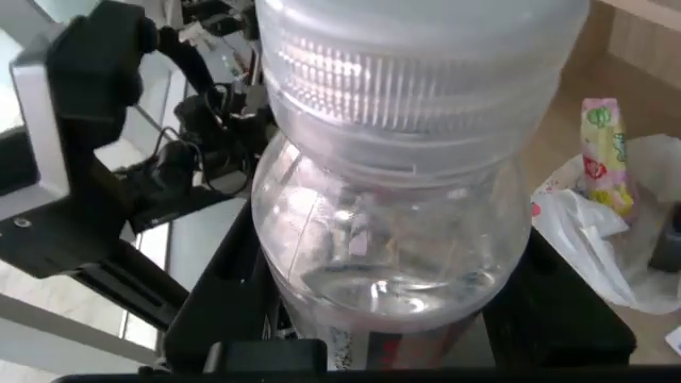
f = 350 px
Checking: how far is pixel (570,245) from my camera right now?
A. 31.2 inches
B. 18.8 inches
B
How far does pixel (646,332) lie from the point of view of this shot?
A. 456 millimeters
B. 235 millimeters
A
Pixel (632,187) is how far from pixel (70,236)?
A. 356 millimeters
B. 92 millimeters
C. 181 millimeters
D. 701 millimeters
D
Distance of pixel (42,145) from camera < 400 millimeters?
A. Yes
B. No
A
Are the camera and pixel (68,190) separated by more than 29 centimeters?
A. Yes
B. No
B
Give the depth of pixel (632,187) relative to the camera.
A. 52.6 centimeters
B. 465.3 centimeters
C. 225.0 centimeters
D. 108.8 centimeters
A
